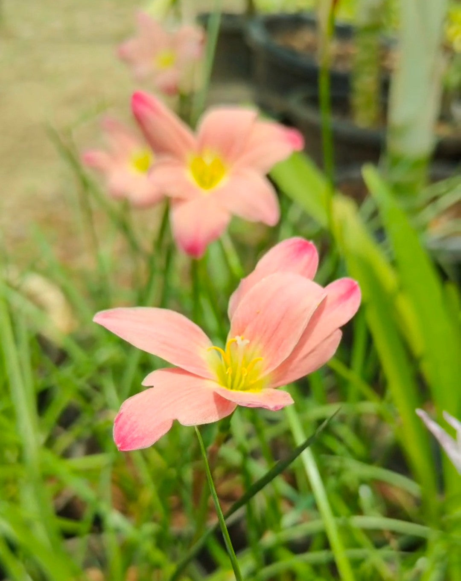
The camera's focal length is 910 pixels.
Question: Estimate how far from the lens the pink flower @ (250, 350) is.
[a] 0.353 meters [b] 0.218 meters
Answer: b

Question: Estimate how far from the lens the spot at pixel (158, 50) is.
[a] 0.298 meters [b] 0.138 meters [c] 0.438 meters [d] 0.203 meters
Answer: a

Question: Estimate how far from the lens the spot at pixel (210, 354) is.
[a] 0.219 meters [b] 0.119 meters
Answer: a

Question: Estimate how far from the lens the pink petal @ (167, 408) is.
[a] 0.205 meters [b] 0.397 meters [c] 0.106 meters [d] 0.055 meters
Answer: a

